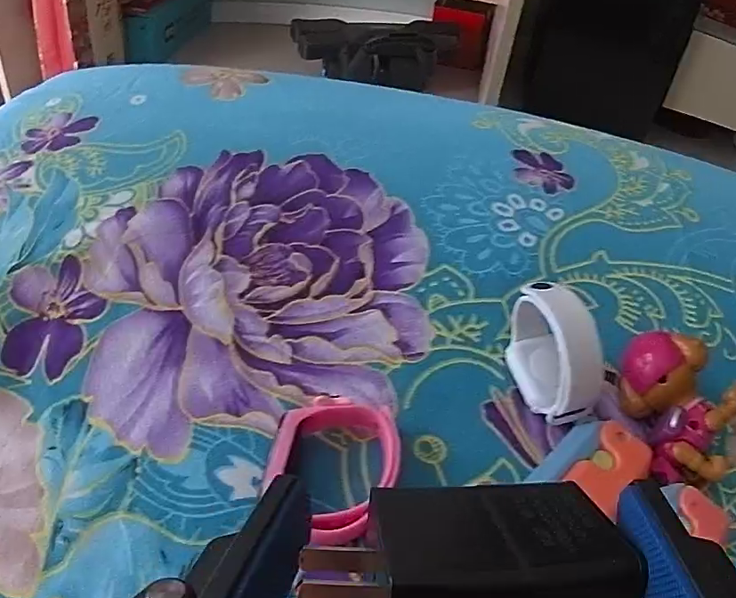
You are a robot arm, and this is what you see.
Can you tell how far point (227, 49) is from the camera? Around 145.2 centimetres.
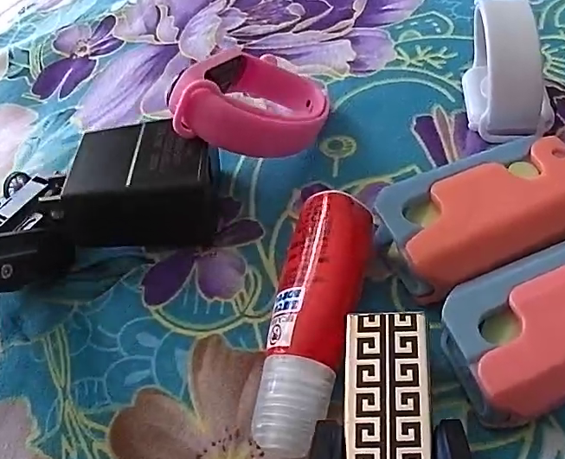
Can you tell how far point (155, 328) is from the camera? Around 16.7 centimetres.
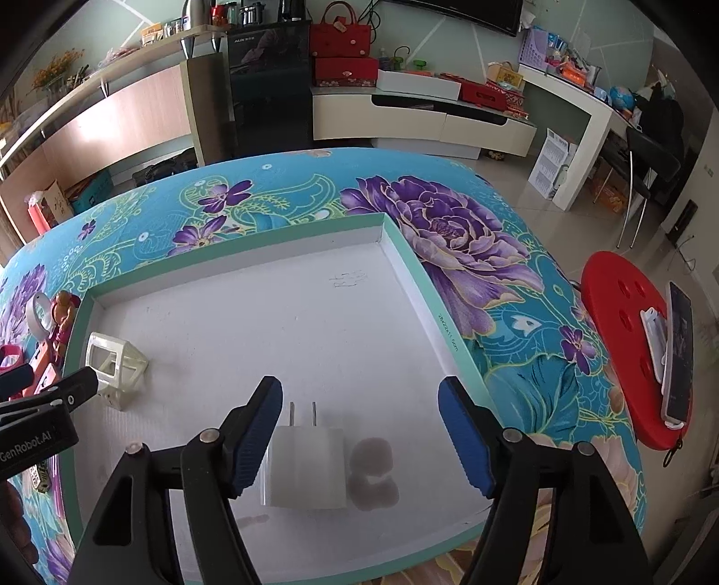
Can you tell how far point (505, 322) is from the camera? Around 19.5 centimetres.
